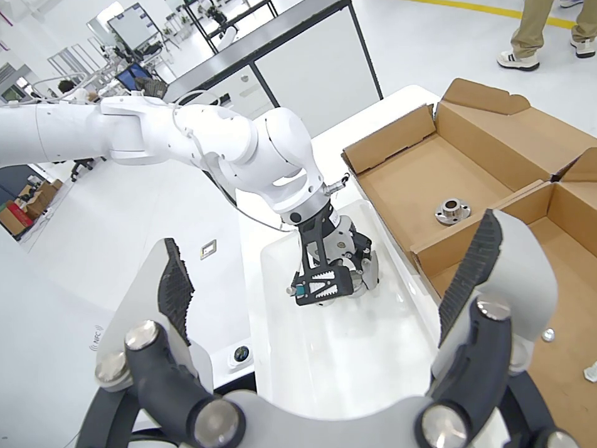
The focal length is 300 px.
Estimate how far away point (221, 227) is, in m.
1.95
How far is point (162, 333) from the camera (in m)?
0.08
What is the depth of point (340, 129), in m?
0.83
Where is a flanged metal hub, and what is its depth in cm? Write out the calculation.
Pixel: (451, 211)
Endpoints: (437, 219), (466, 203)
Size in pixels = √((466 - 437)² + (219 - 203)²) = 33 px
Real size ≈ 5.3 cm
Distance from the camera = focal length · real size / size in pixels = 300 · 5.3 / 33 = 48.2 cm
